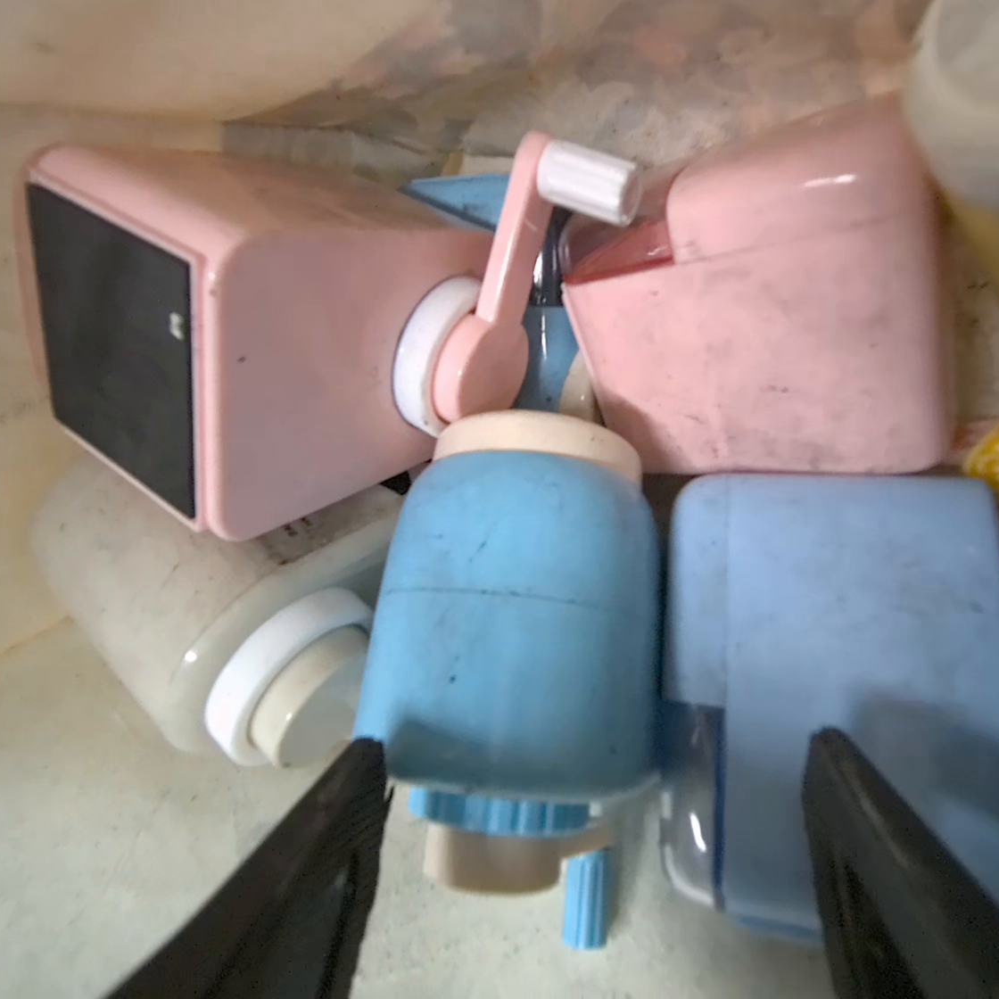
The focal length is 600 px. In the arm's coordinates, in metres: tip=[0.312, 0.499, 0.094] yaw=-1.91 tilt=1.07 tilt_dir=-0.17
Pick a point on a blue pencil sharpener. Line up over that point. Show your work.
Blue pencil sharpener: at (513, 613)
Where the gripper would land: (602, 787)
Gap right in the image: about -0.012 m
Gap up in the image: about 0.025 m
Image right, in the arm's axes = (cos(yaw), sin(yaw)) = (cos(-1.91), sin(-1.91)) = (-0.333, -0.943)
Image up, in the arm's axes = (-sin(yaw), cos(yaw)) = (0.943, -0.333)
Move = gap right * image right + gap up * image up = -0.012 * (-0.333, -0.943) + 0.025 * (0.943, -0.333) = (0.028, 0.003) m
New position = tip + move = (0.312, 0.499) + (0.028, 0.003) = (0.340, 0.502) m
Length of the move = sqrt(0.028^2 + 0.003^2) = 0.028 m
Lined up already (within 0.02 m)? 0.028 >= 0.02, so no
